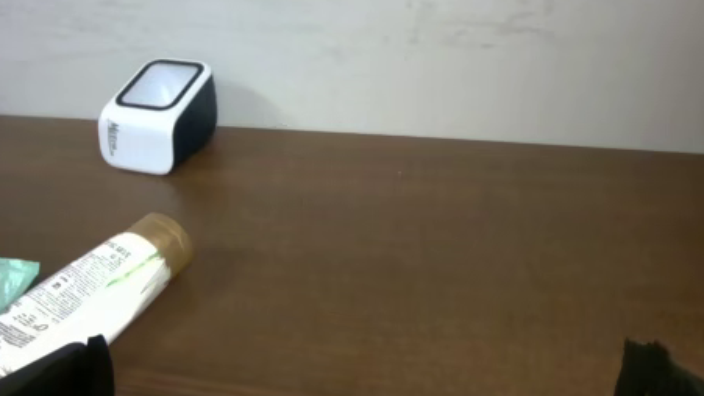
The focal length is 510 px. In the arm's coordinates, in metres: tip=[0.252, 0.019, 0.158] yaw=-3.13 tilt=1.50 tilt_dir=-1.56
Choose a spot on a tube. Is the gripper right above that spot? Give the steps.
Tube: at (85, 303)
Where the gripper would land: below the picture
Error right in the picture ≈ -0.162 m
Error up in the picture ≈ 0.167 m
Picture right, in the arm's axes = (cos(yaw), sin(yaw)) = (cos(-3.13), sin(-3.13)) = (-1.000, -0.012)
Picture up, in the arm's axes = (-sin(yaw), cos(yaw)) = (0.012, -1.000)
Move = error right × picture right + error up × picture up = -0.162 × (-1.000, -0.012) + 0.167 × (0.012, -1.000) = (0.164, -0.165) m
Target = tip + move = (0.252, 0.019) + (0.164, -0.165) = (0.416, -0.146) m
Distance to move = √(0.164² + (-0.165)²) = 0.233 m
Lined up (within 0.02 m)? 0.233 ≥ 0.02, so no
